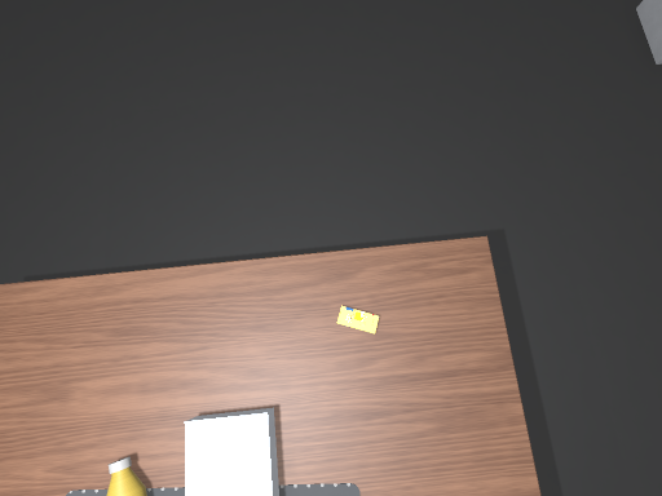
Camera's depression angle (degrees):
75
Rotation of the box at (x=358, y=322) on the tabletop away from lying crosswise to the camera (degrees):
16
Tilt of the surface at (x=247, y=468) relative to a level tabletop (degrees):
0
